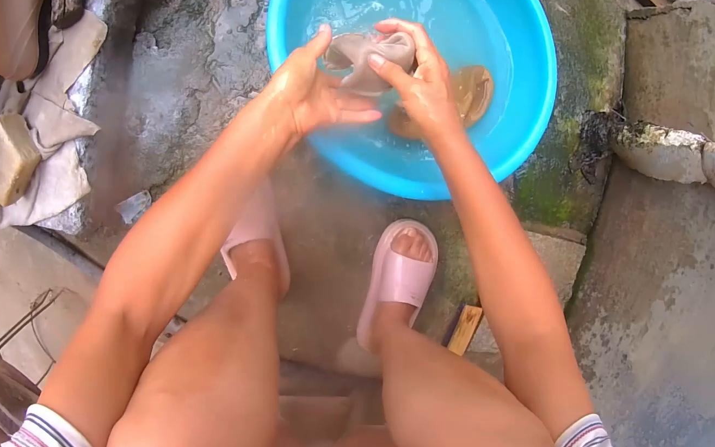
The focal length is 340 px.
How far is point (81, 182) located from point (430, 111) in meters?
0.411

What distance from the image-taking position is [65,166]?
29.3 centimetres

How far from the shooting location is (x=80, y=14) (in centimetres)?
23.6

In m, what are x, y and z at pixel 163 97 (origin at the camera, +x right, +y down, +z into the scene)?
(-0.284, -0.187, 0.411)

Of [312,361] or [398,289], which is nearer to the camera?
[398,289]

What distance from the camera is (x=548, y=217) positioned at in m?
0.604

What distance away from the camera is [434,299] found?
637 millimetres

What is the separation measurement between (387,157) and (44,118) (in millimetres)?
462

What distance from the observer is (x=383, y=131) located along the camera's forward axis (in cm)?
45.6

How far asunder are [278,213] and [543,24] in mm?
520

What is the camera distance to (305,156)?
51.7cm

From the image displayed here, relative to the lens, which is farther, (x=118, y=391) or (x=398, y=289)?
(x=398, y=289)

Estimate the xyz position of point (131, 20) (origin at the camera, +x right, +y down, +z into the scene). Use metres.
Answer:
(-0.312, -0.290, 0.329)

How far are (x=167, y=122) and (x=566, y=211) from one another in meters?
0.749

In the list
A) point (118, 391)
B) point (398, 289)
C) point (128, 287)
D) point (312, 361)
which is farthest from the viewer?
point (312, 361)

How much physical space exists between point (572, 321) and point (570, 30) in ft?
2.001

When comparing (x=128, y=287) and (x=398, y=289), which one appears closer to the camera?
(x=128, y=287)

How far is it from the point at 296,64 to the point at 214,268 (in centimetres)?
38.5

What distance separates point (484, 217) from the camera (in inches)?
11.71

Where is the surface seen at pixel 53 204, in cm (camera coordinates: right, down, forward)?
(-39.3, -2.2, 30.2)

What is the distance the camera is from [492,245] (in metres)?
0.295

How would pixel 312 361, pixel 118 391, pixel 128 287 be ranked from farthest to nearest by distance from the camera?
pixel 312 361 > pixel 128 287 > pixel 118 391

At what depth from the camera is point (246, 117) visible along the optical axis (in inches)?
9.99
